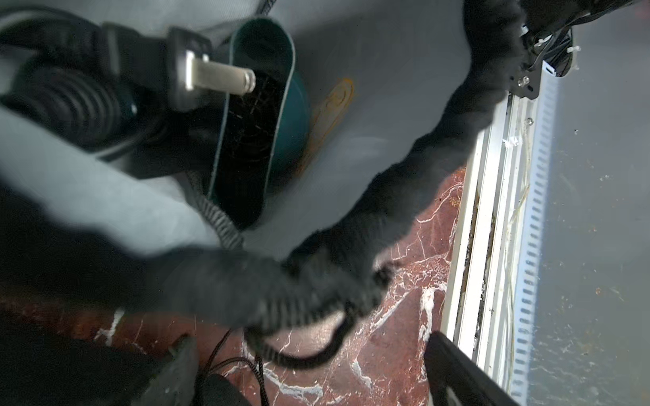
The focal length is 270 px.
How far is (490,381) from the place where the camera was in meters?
0.071

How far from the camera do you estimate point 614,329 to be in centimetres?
40.0

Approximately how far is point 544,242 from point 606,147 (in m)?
0.192

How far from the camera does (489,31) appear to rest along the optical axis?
99 mm

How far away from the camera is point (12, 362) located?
0.450ft

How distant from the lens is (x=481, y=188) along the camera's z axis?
33.8 centimetres

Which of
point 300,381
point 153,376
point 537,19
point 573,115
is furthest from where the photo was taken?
point 573,115

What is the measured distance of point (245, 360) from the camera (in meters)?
0.226

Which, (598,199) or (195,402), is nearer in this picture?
(195,402)

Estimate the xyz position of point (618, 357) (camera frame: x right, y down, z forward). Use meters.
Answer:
(0.400, 0.197, 0.398)

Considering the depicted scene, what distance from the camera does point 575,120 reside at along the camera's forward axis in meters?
0.402

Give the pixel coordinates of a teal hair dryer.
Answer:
(290,118)

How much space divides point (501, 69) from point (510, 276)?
12.73 inches

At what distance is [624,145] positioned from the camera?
0.436 m

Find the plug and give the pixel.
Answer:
[194, 70]

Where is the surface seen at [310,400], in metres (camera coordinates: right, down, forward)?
(-0.014, 0.168, 0.249)

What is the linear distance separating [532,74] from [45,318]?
56.8 cm

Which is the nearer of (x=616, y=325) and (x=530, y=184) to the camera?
(x=530, y=184)

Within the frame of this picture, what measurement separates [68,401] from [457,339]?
0.335 meters
